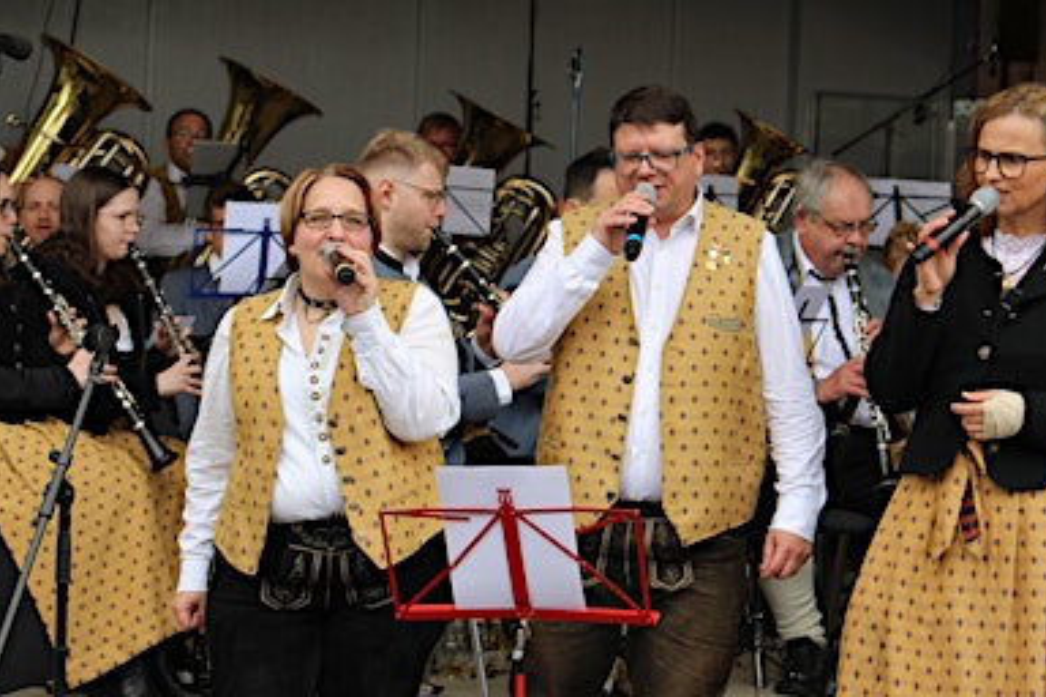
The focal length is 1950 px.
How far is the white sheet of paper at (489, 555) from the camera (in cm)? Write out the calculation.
Opposite edges: (444, 538), (576, 538)
Physical span ≈ 24.6 cm
Span in the image = 576 - 444 = 132 px
Distance = focal length × physical span / span in the image = 1950 × 24.6 / 132 = 363.4 cm
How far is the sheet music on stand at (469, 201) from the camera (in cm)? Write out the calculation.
Opposite edges: (472, 166), (465, 236)
Physical span ≈ 28.9 cm
Span in the image = √((472 - 465)² + (236 - 166)²) = 70 px
Distance = focal length × physical span / span in the image = 1950 × 28.9 / 70 = 805.1 cm
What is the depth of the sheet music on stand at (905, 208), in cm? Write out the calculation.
Opposite edges: (871, 192), (952, 192)
Physical span ≈ 33.9 cm
Span in the image = 952 - 871 = 81 px
Distance = focal length × physical span / span in the image = 1950 × 33.9 / 81 = 816.1 cm
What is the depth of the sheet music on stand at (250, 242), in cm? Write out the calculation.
Opposite edges: (250, 202), (250, 294)
Physical span ≈ 29.6 cm
Span in the image = 294 - 202 = 92 px
Distance = focal length × physical span / span in the image = 1950 × 29.6 / 92 = 627.4 cm
